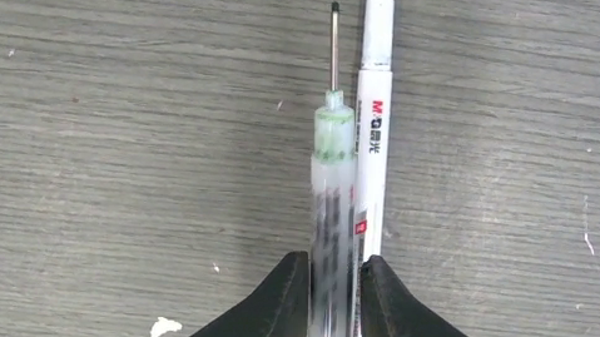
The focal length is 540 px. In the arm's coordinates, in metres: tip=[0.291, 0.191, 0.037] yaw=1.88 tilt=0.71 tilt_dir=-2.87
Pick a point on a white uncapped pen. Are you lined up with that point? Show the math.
White uncapped pen: pixel (372, 107)
Spot straight below the gripper: (330, 266)
Error right in the image ≈ 0.013 m
Error up in the image ≈ 0.043 m
Image right, in the arm's axes = (cos(yaw), sin(yaw)) = (cos(1.88), sin(1.88)) = (-0.304, 0.953)
Image up, in the arm's axes = (-sin(yaw), cos(yaw)) = (-0.953, -0.304)
Move = error right × image right + error up × image up = 0.013 × (-0.304, 0.953) + 0.043 × (-0.953, -0.304) = (-0.045, -0.001) m
Goal = tip + move = (0.291, 0.191) + (-0.045, -0.001) = (0.246, 0.190) m
Length of the move = √((-0.045)² + (-0.001)²) = 0.045 m
Lined up (within 0.02 m)? 0.045 ≥ 0.02, so no
